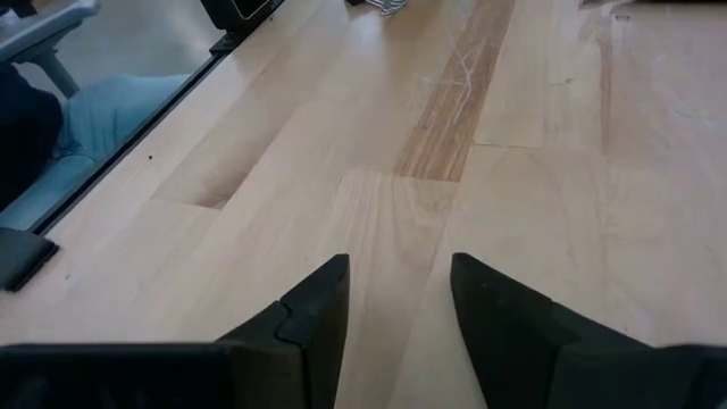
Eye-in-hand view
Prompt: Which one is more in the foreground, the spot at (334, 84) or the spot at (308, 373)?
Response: The spot at (308, 373).

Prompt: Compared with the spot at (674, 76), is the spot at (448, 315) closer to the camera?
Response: Yes.

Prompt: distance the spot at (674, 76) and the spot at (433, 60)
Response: Roughly 105 mm.

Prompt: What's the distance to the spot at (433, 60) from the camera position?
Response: Roughly 198 mm.

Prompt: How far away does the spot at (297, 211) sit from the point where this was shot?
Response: Roughly 146 mm.

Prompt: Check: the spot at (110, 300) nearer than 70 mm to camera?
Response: No.

